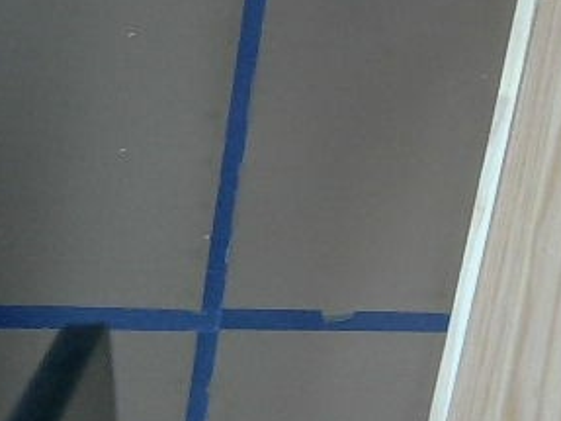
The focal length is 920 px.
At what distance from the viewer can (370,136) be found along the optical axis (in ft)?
1.371

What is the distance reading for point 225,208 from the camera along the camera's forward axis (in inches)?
15.94

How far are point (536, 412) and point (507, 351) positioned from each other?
1.29 inches

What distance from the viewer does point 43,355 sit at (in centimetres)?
40.2

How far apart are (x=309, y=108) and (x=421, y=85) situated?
56 millimetres

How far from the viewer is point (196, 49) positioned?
0.386 m

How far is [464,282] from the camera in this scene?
444 millimetres

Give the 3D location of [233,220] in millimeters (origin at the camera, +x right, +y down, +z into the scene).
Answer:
(-21, 4, 407)

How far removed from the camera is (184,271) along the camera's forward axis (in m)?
0.406

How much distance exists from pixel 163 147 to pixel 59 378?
26.7cm

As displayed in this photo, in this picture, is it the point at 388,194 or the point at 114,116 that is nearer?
the point at 114,116

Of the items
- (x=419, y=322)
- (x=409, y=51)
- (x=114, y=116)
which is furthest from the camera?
(x=419, y=322)

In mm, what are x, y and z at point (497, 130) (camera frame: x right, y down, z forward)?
(104, -38, 431)

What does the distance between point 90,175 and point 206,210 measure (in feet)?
0.170

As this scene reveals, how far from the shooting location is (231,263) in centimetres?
41.1

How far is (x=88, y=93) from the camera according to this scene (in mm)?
377

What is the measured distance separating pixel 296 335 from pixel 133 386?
0.076 meters

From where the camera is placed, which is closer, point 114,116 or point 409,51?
point 114,116

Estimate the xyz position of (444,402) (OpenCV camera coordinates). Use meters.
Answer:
(0.080, 0.092, 0.449)

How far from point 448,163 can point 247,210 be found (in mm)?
101

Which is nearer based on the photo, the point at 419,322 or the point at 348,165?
the point at 348,165

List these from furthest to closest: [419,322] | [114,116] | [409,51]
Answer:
[419,322] > [409,51] > [114,116]

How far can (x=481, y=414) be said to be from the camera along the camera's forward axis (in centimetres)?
41.8
